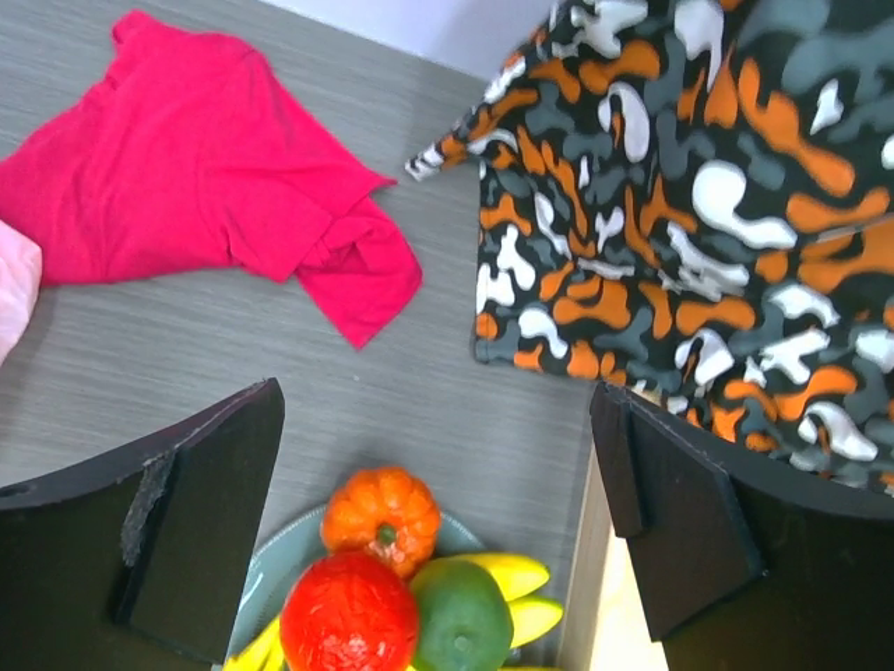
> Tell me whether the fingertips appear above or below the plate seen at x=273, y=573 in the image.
above
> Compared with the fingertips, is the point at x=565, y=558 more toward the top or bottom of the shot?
bottom
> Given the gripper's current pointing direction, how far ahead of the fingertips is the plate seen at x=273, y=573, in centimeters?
3.4
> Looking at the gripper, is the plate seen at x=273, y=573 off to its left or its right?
left
